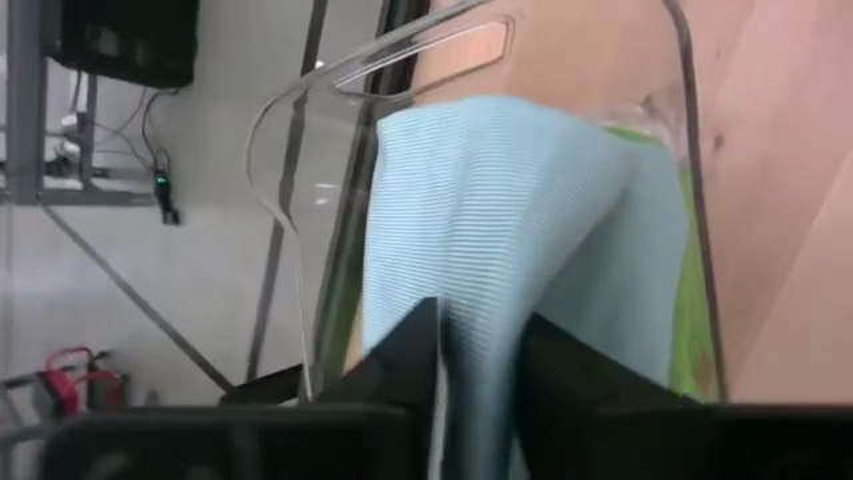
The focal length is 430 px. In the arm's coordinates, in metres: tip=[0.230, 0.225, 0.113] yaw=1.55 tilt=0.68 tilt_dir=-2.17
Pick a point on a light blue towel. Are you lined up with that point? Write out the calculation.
Light blue towel: pixel (507, 228)
Going straight down, the gripper lands at: (594, 283)
Gap right in the image ≈ 0.017 m, ignoring height (the point only appears left of the landing spot because of the viewpoint)
Gap up in the image ≈ 0.022 m
Image right, in the arm's axes = (cos(yaw), sin(yaw)) = (cos(1.55), sin(1.55)) = (0.021, 1.000)
Image up, in the arm's axes = (-sin(yaw), cos(yaw)) = (-1.000, 0.021)
Move = gap right × image right + gap up × image up = 0.017 × (0.021, 1.000) + 0.022 × (-1.000, 0.021) = (-0.022, 0.017) m
Goal = tip + move = (0.230, 0.225) + (-0.022, 0.017) = (0.208, 0.242) m
Distance to move = √((-0.022)² + 0.017²) = 0.028 m
Lined up (within 0.02 m)? 0.028 ≥ 0.02, so no
